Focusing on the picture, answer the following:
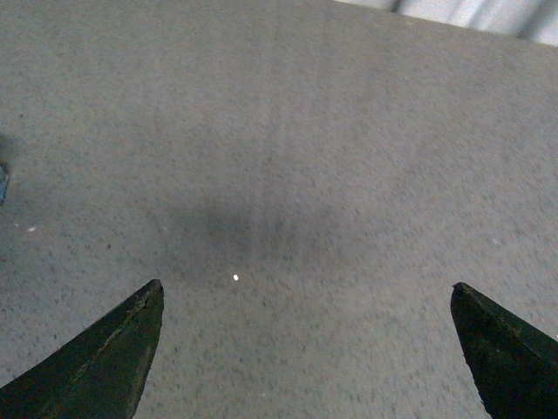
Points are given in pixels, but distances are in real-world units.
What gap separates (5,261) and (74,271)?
5.8 centimetres

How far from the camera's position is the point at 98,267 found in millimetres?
289

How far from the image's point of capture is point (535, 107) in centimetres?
41.7

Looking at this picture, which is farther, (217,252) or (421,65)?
(421,65)

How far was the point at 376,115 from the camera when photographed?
39.1cm

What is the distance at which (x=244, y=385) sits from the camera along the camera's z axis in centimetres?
25.8

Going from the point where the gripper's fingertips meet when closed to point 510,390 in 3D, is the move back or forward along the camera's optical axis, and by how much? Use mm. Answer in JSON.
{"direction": "back", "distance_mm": 23}

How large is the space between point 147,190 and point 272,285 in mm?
147

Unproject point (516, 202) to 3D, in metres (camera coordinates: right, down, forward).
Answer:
(0.242, -0.012, 0.351)

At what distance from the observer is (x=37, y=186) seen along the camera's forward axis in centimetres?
31.8

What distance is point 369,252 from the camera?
0.315m

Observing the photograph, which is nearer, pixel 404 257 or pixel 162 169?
pixel 404 257

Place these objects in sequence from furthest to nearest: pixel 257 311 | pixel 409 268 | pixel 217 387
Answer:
pixel 409 268
pixel 257 311
pixel 217 387

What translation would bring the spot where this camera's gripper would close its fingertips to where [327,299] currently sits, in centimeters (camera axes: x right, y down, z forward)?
(3.3, 5.0, 19.2)

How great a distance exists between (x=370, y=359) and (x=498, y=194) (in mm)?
220

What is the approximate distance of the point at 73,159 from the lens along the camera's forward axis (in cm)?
33.5

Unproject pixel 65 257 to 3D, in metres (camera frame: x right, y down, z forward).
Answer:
(-0.180, 0.037, 0.290)

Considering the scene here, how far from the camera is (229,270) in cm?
29.7

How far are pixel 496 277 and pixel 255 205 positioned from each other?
22.9 centimetres

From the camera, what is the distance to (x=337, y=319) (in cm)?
28.6

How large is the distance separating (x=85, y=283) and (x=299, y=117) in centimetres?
26.3

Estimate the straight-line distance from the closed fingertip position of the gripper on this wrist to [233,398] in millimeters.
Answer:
195

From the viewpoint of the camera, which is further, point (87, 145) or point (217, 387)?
point (87, 145)

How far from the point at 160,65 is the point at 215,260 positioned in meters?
0.250

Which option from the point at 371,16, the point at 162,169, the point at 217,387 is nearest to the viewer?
the point at 217,387

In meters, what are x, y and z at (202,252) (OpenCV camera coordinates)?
(-0.067, 0.034, 0.302)

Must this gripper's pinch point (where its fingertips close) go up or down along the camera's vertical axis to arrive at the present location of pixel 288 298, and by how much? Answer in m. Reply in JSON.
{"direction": "down", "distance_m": 0.048}
